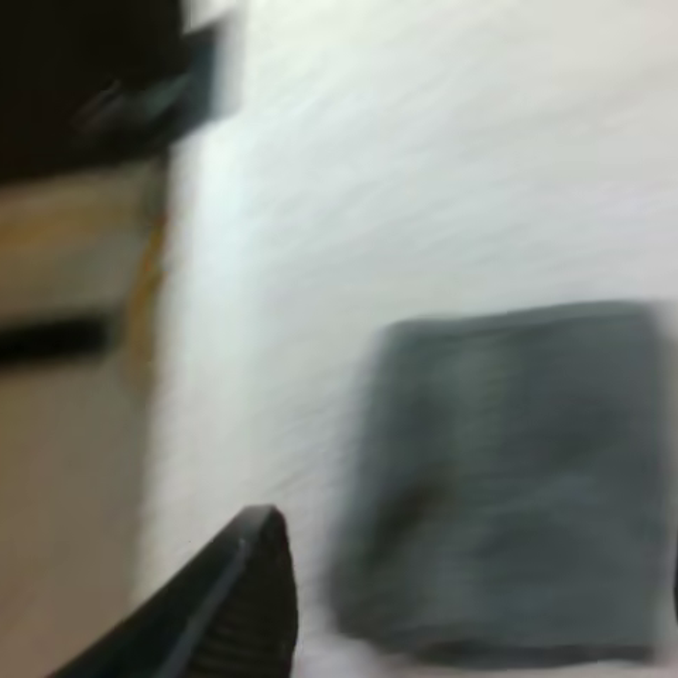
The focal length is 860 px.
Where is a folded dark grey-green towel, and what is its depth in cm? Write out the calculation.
Position in the image: (516, 452)
Edges: (352, 484), (670, 484)
Size in pixels = 670 − 352 = 318 px
Real size ≈ 14.2 cm
Depth = focal length × real size / size in pixels = 860 × 14.2 / 318 = 38.4 cm
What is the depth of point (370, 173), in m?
0.44
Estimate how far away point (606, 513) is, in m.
0.37
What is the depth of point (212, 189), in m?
0.47
